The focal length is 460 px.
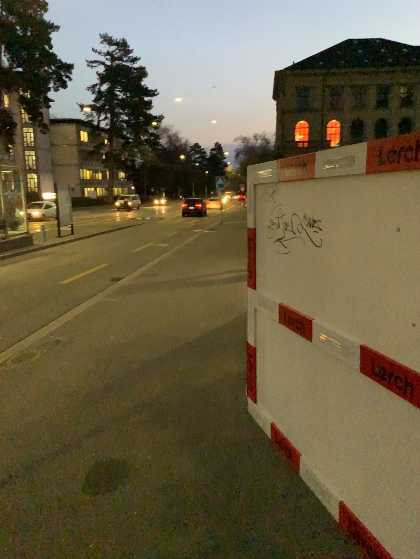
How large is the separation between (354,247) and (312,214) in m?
0.47

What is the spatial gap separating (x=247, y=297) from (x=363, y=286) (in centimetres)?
168

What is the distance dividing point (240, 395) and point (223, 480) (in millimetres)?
1349

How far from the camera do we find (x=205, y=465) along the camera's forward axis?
3.30m

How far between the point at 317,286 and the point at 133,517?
1773mm

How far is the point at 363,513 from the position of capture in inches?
97.0

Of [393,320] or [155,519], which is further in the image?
[155,519]

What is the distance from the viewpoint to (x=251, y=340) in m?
4.00

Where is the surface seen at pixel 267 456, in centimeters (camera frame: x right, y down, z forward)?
(42, 134, 339)

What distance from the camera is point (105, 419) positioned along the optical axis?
398 centimetres

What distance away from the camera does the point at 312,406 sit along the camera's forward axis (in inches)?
116

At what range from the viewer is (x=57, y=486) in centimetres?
308

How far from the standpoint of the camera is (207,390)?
14.9 ft

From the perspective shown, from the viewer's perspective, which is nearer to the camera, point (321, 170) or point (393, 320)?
point (393, 320)

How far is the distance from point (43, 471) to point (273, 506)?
5.26ft

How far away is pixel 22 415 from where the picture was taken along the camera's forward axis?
160 inches

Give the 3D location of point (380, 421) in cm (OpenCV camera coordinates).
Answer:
(83, 72, 225)

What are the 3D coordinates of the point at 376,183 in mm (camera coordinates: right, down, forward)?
(784, -422, 2178)

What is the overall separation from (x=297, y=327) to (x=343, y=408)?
660 mm

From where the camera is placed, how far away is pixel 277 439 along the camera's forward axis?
11.4 feet
